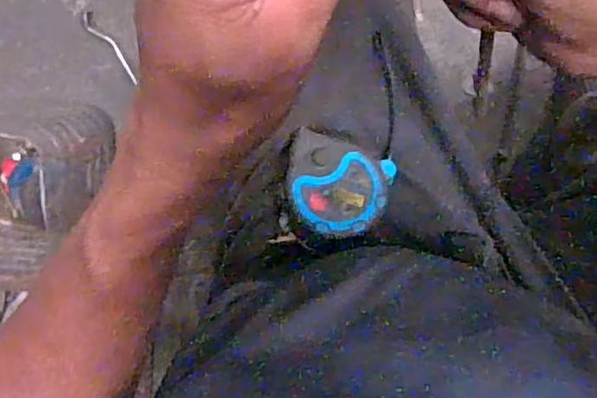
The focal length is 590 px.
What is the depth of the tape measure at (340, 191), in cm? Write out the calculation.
Endpoints: (285, 172), (387, 204)
Actual size ≈ 8.1 cm
Apparent size = √((387 - 285)² + (204 - 172)²) = 107 px
Depth = focal length · actual size / apparent size = 590 · 8.1 / 107 = 44.7 cm
